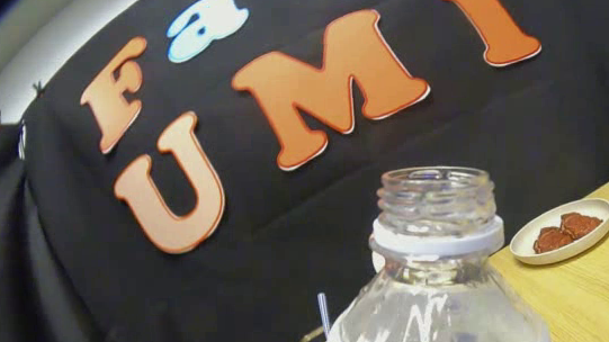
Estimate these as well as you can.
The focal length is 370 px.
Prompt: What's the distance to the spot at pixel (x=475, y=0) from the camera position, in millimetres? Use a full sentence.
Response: The spot at pixel (x=475, y=0) has a depth from the camera of 766 mm.

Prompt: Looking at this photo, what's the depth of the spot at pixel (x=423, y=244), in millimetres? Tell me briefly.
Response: The spot at pixel (x=423, y=244) sits 74 mm from the camera.

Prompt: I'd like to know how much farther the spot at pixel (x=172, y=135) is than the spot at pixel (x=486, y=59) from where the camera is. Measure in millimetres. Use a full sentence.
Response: With the spot at pixel (x=486, y=59) set to zero depth, the spot at pixel (x=172, y=135) sits at 112 mm.

